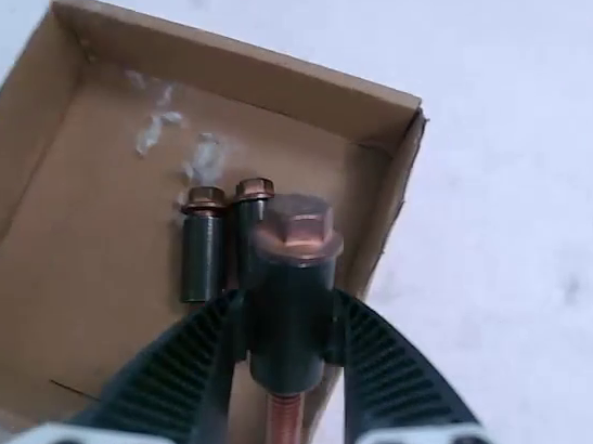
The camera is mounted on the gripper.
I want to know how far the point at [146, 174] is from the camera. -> Maybe 225 mm.
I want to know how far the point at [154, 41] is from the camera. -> Maybe 207 mm.
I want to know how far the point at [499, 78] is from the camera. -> Maybe 239 mm.
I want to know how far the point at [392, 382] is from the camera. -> Maybe 90 mm.
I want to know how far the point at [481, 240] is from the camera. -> Maybe 218 mm.
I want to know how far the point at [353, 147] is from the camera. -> Maybe 226 mm.
